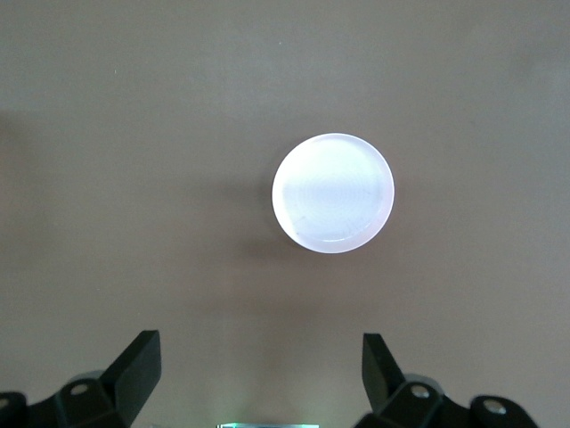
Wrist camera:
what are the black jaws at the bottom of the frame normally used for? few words gripping objects
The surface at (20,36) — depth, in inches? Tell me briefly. Its depth is about 19 inches.
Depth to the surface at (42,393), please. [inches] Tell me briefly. I'd say 25 inches.
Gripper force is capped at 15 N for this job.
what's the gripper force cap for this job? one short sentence The gripper force is capped at 15 N.
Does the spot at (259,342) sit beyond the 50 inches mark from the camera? No.
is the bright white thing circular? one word Yes
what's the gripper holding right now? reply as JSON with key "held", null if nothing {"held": null}
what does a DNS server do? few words translates domain names to IP addresses
